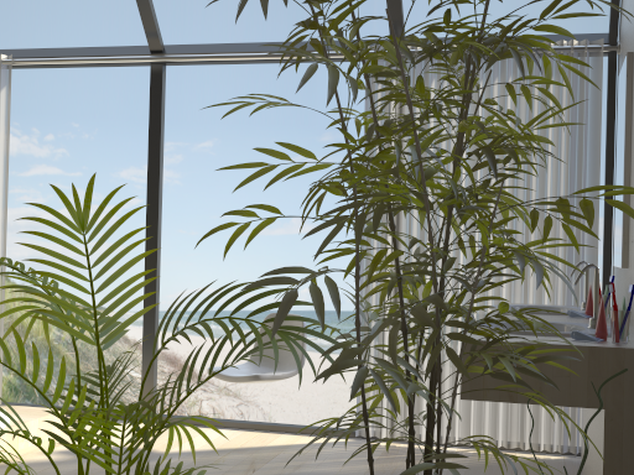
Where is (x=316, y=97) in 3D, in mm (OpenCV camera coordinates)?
(-18, -2099, 16413)

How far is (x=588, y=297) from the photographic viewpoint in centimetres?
456

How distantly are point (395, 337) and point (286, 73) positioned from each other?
14.8 meters

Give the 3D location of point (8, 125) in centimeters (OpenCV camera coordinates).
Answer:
(-182, -66, 632)

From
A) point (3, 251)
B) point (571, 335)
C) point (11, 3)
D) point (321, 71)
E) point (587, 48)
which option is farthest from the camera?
point (321, 71)

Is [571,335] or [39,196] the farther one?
[39,196]

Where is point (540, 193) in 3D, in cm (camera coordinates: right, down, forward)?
(112, -22, 567)

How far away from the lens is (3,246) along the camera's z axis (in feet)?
20.7

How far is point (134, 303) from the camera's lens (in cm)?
224

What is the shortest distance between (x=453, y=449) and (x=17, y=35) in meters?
11.7

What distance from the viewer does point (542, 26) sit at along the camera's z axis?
2.17 metres

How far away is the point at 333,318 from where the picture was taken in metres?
16.4

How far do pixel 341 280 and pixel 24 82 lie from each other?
5472 mm

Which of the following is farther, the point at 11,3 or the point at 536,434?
the point at 11,3

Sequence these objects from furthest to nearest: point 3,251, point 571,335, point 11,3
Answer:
point 11,3 → point 3,251 → point 571,335

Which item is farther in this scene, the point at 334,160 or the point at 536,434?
the point at 334,160

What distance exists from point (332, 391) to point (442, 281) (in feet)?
47.1

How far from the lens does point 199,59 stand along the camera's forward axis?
19.8 feet

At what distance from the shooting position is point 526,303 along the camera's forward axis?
557cm

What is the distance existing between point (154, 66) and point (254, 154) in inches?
401

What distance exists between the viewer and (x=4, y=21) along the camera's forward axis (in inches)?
606

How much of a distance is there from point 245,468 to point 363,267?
1.35 meters

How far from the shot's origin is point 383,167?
217 centimetres
